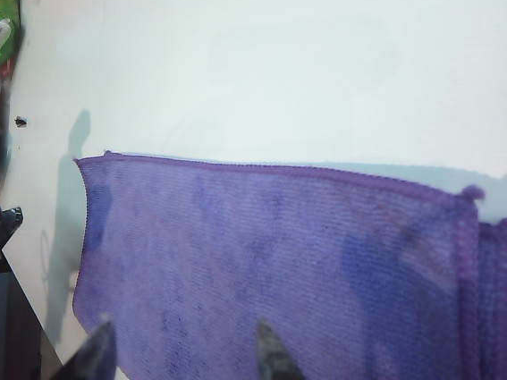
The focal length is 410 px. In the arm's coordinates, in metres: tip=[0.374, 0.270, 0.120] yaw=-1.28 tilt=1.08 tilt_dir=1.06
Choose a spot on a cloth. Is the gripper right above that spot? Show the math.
Cloth: at (357, 264)
Spot straight below the gripper: (373, 293)
Offset right in the picture ≈ -0.007 m
Offset up in the picture ≈ 0.009 m
Picture right, in the arm's axes = (cos(yaw), sin(yaw)) = (cos(-1.28), sin(-1.28)) = (0.287, -0.958)
Picture up, in the arm's axes = (-sin(yaw), cos(yaw)) = (0.958, 0.287)
Move = offset right × picture right + offset up × picture up = -0.007 × (0.287, -0.958) + 0.009 × (0.958, 0.287) = (0.007, 0.009) m
New position = tip + move = (0.374, 0.270) + (0.007, 0.009) = (0.381, 0.279) m
Length of the move = √(0.007² + 0.009²) = 0.011 m
Lined up (within 0.02 m)? 0.011 < 0.02, so yes
